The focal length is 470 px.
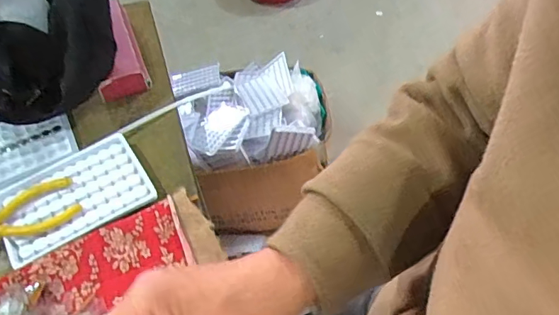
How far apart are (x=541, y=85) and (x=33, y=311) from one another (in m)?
0.373

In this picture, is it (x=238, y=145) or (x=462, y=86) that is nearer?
(x=462, y=86)

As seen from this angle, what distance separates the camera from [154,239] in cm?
39.8

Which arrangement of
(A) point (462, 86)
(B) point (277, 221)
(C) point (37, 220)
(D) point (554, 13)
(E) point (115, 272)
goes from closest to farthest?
(D) point (554, 13) < (A) point (462, 86) < (E) point (115, 272) < (C) point (37, 220) < (B) point (277, 221)

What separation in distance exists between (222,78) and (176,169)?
0.719 meters

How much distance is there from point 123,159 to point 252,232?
747 mm

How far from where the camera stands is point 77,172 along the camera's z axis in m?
0.456

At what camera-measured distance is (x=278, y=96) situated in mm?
1012

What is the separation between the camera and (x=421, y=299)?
367 mm

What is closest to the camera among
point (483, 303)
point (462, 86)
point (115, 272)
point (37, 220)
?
point (483, 303)

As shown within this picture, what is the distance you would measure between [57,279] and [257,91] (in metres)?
0.706

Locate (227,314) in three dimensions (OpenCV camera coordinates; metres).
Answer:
(-0.027, 0.082, 0.248)

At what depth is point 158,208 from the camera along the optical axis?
412 millimetres

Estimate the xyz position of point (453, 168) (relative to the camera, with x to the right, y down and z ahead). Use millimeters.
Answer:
(112, 7, 302)

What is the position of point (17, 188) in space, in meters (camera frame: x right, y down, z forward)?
(-0.246, 0.029, 0.450)

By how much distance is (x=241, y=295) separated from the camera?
10.06 inches

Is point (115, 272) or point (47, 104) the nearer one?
point (115, 272)

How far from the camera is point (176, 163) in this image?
18.44 inches

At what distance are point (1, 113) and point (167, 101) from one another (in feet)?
0.514

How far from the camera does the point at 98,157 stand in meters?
0.467

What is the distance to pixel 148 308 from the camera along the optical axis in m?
0.248

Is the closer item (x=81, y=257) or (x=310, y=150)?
(x=81, y=257)

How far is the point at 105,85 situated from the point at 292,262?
13.40 inches
